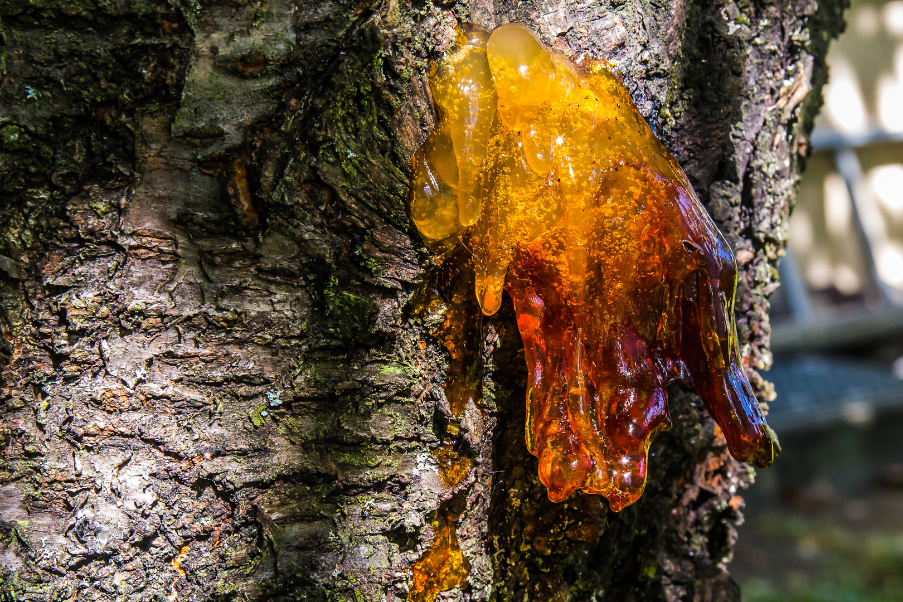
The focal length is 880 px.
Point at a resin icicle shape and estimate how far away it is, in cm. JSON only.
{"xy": [584, 258], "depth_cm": 18.1}
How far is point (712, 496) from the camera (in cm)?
23.2
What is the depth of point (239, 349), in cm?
18.0
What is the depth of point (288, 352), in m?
0.182
